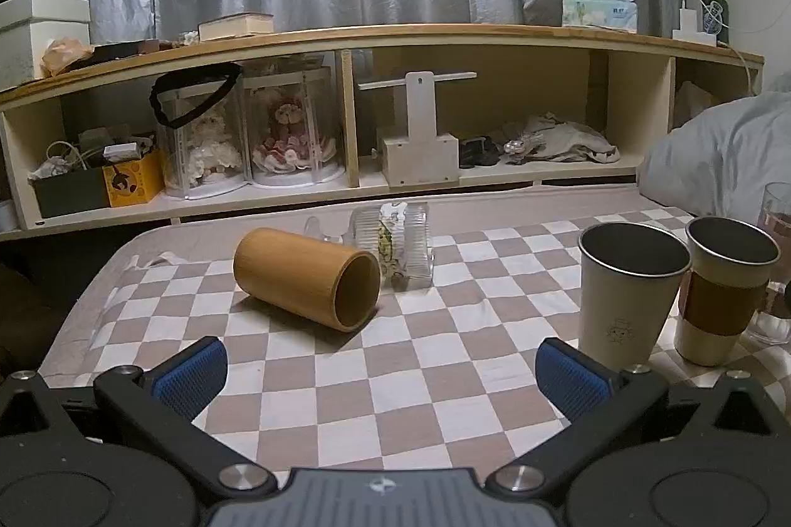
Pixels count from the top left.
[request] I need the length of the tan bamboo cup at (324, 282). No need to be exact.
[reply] 0.13m
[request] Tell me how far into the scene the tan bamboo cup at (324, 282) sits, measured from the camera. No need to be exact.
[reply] 0.36m
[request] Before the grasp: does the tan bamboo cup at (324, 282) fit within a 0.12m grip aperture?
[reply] Yes
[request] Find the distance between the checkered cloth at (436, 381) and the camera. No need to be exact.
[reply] 0.33m
